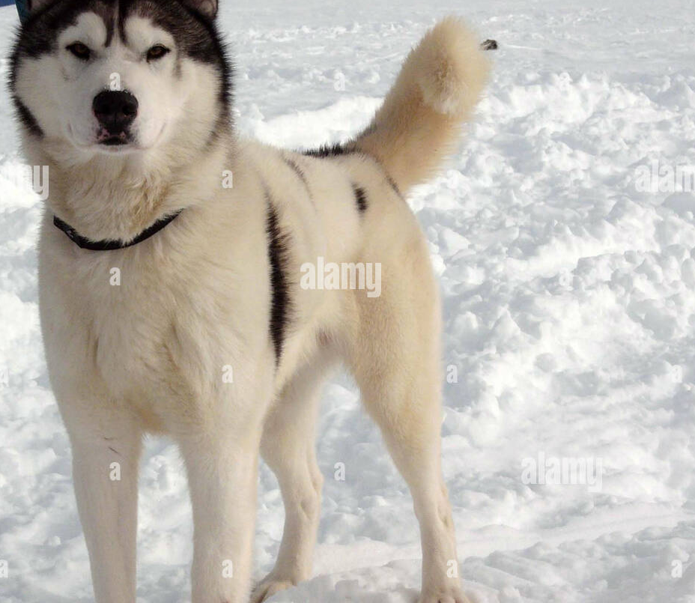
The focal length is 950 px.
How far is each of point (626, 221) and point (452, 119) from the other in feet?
11.9

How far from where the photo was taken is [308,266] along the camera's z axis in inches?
110

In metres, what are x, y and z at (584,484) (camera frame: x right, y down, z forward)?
(1.02, 0.79, 4.12)

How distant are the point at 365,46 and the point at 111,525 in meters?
11.6

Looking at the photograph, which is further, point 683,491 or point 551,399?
point 551,399

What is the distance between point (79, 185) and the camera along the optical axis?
94.5 inches

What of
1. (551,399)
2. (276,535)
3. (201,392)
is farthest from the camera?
(551,399)

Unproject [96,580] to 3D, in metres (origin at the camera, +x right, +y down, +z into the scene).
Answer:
(-0.68, 0.76, 2.58)

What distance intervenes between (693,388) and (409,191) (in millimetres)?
2107

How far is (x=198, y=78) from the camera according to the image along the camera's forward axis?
246 cm

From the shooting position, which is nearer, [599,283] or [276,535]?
[276,535]

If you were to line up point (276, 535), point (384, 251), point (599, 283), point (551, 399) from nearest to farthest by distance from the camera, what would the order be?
1. point (384, 251)
2. point (276, 535)
3. point (551, 399)
4. point (599, 283)

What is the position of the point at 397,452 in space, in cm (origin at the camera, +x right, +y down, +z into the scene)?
(17, 52, 326)

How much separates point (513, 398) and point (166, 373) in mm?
2743

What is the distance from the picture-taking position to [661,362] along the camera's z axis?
515cm

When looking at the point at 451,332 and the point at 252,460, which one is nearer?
the point at 252,460

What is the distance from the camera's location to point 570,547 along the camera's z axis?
333cm

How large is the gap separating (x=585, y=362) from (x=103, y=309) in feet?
11.3

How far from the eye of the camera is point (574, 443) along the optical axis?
14.6ft

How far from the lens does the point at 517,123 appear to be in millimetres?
9219

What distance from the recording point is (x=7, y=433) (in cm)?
430

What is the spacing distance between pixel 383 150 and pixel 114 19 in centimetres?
141

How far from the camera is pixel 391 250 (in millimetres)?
3185
